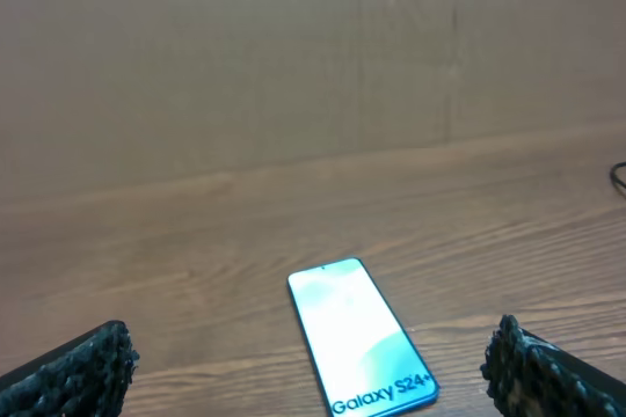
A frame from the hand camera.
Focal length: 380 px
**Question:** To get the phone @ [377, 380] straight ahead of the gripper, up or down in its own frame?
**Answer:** Down

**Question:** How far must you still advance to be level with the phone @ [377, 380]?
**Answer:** Around 10.9 cm

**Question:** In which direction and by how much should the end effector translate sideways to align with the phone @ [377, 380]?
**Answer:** Right by 4.2 cm

